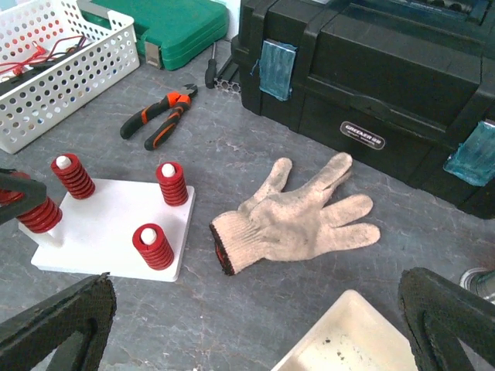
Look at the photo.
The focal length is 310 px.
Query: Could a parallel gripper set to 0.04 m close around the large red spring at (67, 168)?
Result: Yes
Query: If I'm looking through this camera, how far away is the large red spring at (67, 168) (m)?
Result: 0.341 m
